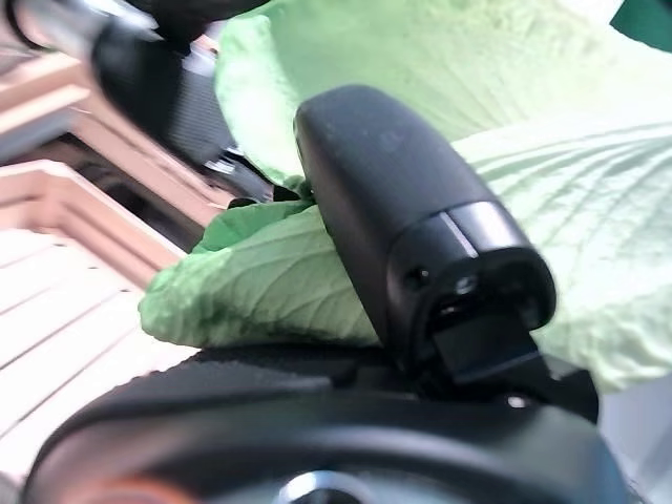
Measured from the camera, the spot at column 143, row 340 is 569 mm away.
The spot at column 169, row 176 appears at a camera distance of 584 mm.
In this image, the depth of the spot at column 167, row 182 is roughly 588 mm.
The distance of the spot at column 143, row 340 from the spot at column 169, row 176 is about 299 mm.
